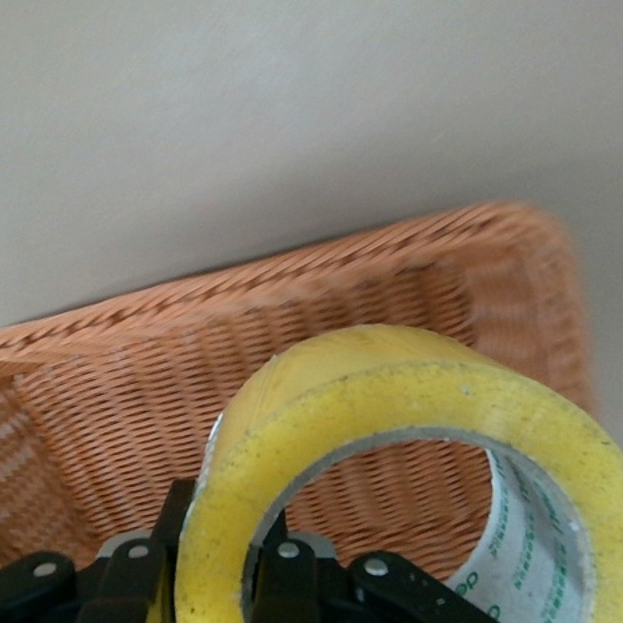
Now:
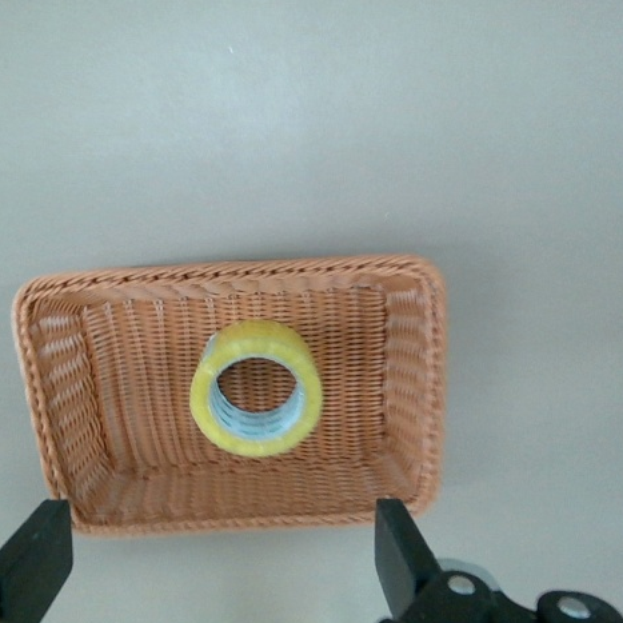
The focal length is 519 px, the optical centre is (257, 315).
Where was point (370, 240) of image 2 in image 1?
[416, 189]
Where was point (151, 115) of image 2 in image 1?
[23, 71]
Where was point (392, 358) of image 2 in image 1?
hidden
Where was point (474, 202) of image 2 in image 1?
[593, 78]
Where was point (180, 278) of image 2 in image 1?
[109, 321]
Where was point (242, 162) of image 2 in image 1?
[179, 110]
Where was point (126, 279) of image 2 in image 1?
[28, 340]
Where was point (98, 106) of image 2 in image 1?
out of view
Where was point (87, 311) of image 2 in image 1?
[23, 380]
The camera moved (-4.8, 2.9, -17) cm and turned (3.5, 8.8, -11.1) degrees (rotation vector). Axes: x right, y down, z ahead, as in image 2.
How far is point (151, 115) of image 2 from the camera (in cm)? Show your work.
Match in image 1: (23, 71)
Lens distortion: small
Corrected for the turn = (23, 71) rotated by (-3.5, -8.8, 11.1) degrees = (-18, 42)
Parallax in x = -18 - 151 = -169 px
Pixels from centre = -18 - 257 = -275 px
Depth = (focal length · move right - pixels from centre · move ahead) / parallax = (519 · (-4.8) - (-275) · (-17)) / (-169) = (-2491.2 - 4675) / (-169) = -7166.2 / (-169) = 42.4 cm
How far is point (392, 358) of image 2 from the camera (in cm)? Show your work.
Match in image 1: hidden, so can't triangulate
Depth ≈ 47.0 cm
